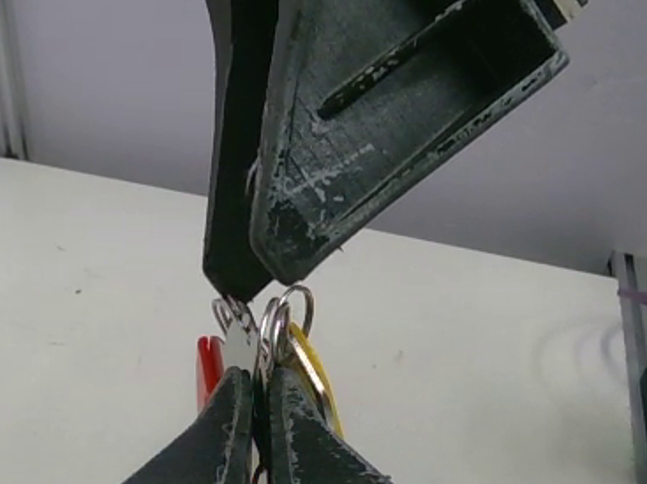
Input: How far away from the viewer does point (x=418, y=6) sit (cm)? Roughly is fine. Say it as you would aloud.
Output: sixteen centimetres
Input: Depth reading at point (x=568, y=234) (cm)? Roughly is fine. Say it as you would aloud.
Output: seventy-three centimetres
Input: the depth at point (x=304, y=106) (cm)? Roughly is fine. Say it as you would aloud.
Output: fifteen centimetres
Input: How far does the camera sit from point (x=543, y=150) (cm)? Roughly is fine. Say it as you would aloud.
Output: seventy centimetres
